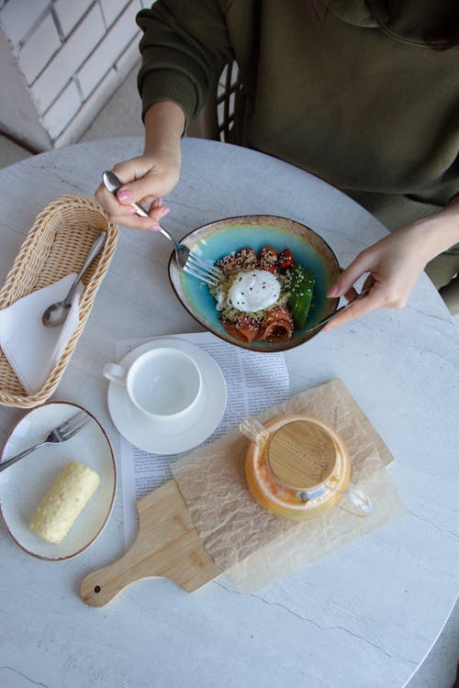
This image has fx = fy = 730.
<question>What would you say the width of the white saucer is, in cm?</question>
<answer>14.1</answer>
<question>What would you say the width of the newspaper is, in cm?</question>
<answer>17.0</answer>
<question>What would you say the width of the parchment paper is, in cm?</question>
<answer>23.7</answer>
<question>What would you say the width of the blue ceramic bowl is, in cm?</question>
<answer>21.9</answer>
